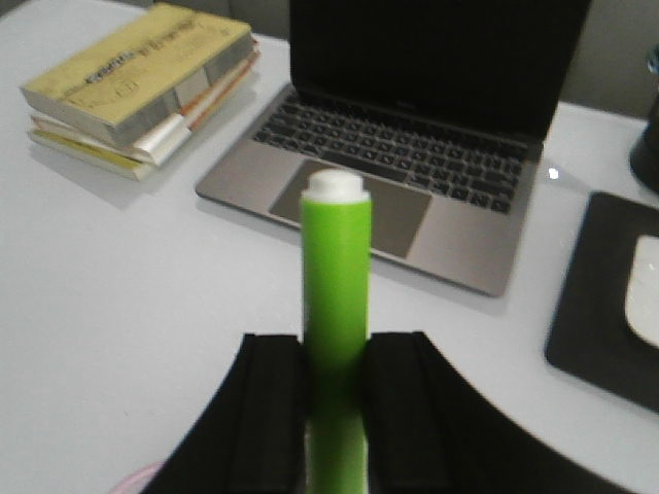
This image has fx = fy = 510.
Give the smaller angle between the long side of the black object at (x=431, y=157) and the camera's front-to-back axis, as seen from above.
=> 65°
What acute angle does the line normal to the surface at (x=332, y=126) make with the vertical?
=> 1°
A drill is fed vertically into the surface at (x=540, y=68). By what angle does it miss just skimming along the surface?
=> 8°
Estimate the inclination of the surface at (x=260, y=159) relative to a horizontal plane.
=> 1°
